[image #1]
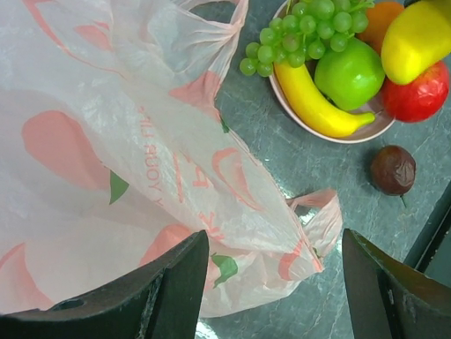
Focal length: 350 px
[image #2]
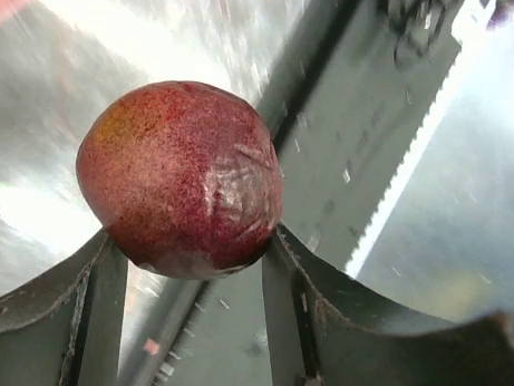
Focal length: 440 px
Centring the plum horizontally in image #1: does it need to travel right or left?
left
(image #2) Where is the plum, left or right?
left
